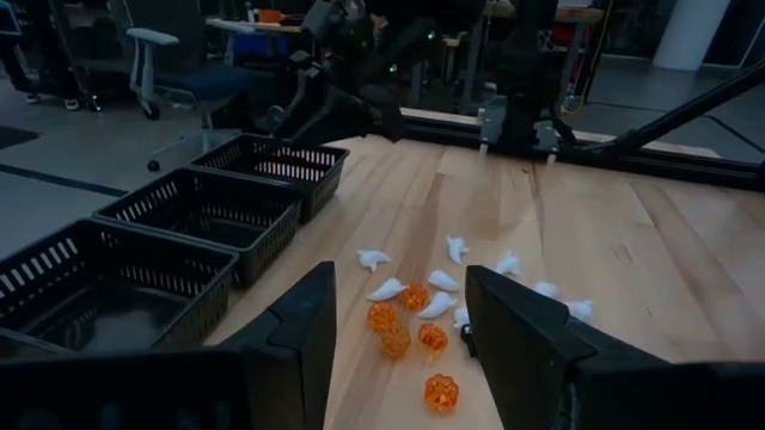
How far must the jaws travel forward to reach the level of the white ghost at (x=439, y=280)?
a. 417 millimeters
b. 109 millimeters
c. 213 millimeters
c.
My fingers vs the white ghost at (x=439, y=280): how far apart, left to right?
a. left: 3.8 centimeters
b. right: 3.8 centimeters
b.
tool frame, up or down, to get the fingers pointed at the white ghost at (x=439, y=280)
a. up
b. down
b.
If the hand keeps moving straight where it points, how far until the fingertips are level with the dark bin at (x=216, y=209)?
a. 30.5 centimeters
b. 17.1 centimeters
a.
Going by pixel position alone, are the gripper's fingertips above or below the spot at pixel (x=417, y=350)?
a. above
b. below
a.
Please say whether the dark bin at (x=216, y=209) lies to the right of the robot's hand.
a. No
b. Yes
a.
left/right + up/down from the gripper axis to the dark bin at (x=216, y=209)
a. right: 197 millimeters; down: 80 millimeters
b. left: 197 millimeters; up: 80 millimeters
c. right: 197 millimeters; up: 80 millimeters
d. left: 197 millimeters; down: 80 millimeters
d.
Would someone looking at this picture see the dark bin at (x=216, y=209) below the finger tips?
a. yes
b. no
b.
